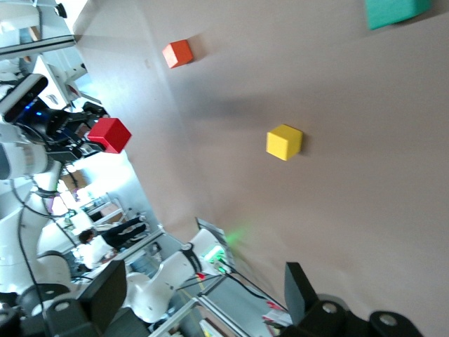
EE vertical move in image to aim at the blue block at (382, 12) - up
forward end effector travel left to the blue block at (382, 12) - 175 mm
lateral correction for the blue block at (382, 12) - right
